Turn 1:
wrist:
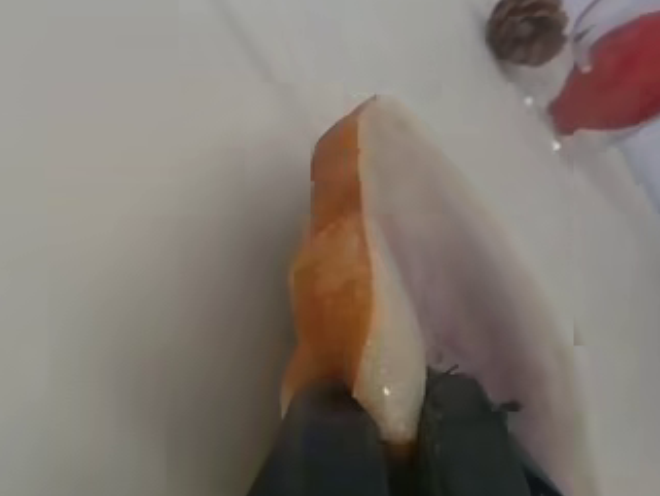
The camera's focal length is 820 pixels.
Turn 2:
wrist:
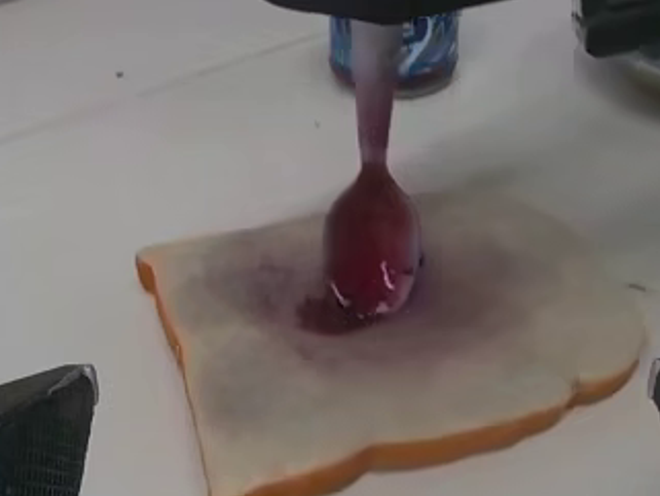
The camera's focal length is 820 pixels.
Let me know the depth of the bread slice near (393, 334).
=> 0.227 meters.
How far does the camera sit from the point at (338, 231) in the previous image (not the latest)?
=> 0.113 meters.
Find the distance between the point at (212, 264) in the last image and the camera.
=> 0.253 meters.
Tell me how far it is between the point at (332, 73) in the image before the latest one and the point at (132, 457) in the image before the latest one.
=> 0.153 meters.
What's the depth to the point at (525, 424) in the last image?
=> 0.206 meters.
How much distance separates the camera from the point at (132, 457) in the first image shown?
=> 0.113 meters.
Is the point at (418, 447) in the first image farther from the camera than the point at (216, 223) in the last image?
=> No.
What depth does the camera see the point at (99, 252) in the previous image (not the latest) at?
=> 0.129 meters.
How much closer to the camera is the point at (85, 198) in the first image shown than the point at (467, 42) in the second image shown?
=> 0.269 meters.
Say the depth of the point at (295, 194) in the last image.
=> 0.306 meters.
